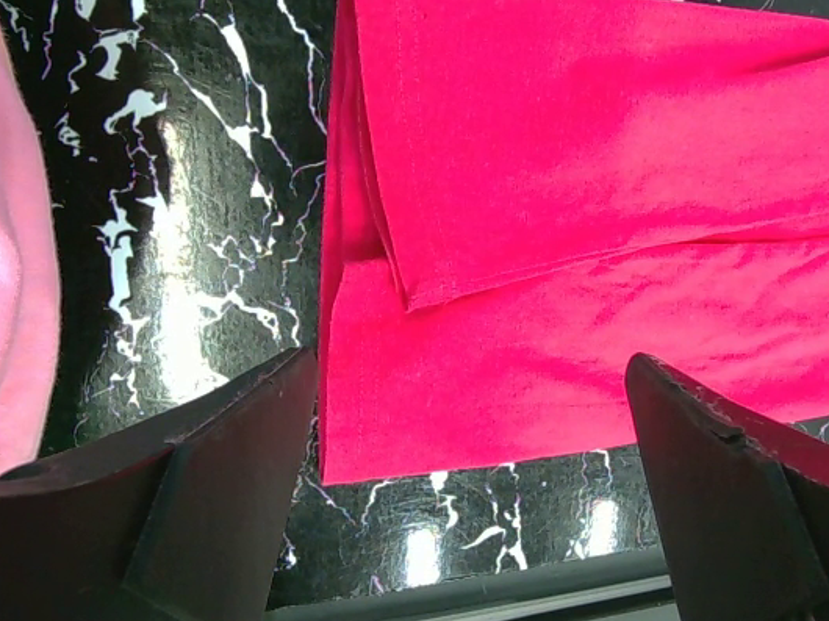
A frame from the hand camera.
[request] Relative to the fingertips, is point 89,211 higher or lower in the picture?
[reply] higher
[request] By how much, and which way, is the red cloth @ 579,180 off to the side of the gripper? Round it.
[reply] 4 centimeters right
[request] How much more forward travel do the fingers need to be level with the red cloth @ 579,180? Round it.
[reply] about 13 centimeters
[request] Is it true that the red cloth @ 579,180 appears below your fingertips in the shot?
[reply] no
